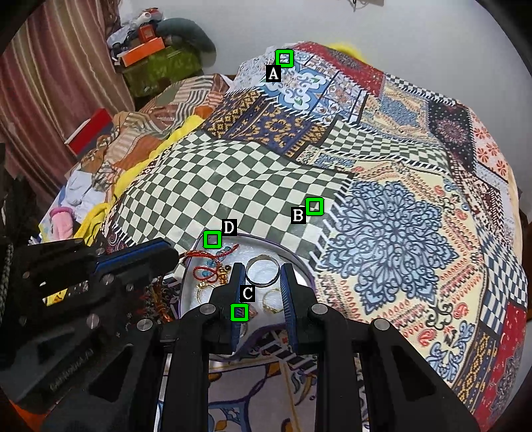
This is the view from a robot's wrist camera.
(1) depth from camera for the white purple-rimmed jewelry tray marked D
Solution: The white purple-rimmed jewelry tray marked D sits about 16.3cm away.
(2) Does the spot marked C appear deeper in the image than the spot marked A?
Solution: no
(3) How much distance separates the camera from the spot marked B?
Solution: I'd estimate 18.1cm.
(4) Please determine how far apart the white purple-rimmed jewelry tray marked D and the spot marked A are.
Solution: About 41.4cm, straight-line.
